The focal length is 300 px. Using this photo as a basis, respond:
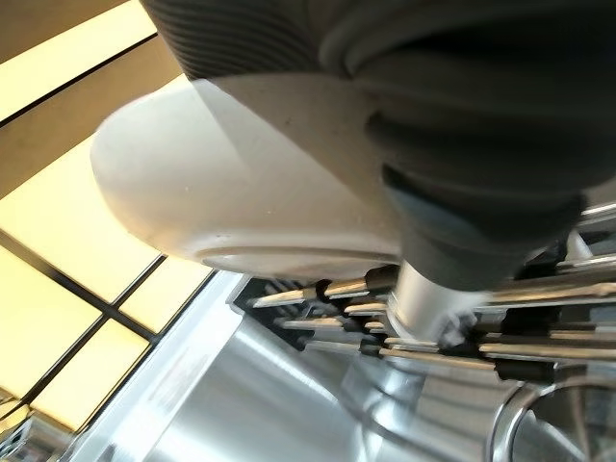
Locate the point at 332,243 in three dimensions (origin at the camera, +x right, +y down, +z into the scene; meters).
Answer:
(0.006, -0.002, 0.104)

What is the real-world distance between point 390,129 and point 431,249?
1.28 inches

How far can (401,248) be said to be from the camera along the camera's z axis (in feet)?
0.29

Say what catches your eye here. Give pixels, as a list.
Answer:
- steel basin [242,404]

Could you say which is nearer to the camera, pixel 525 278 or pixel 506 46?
pixel 506 46

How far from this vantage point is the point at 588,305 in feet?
0.35

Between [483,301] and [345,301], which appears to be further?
[345,301]

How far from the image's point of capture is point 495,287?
81 mm

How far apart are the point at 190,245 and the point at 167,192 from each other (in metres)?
0.03

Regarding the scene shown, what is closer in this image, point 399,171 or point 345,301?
point 399,171

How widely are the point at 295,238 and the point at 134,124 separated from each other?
61 millimetres

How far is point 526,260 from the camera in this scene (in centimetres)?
7.1

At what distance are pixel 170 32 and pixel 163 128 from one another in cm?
2.7

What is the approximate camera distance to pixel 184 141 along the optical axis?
0.296ft

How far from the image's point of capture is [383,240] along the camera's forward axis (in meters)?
0.10

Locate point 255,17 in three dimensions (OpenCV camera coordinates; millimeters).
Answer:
(-12, -48, 63)

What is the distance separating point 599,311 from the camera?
0.345 feet

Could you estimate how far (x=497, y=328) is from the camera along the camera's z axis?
124mm
